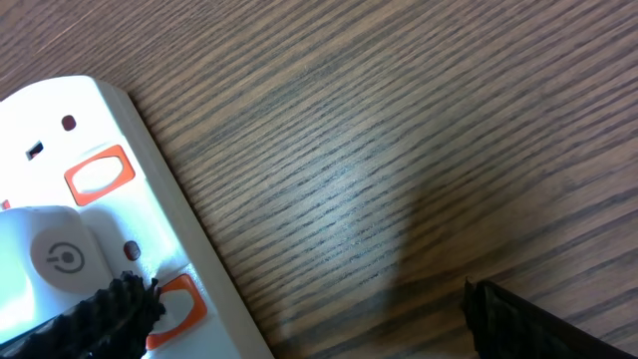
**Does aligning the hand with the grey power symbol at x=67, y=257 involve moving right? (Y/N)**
N

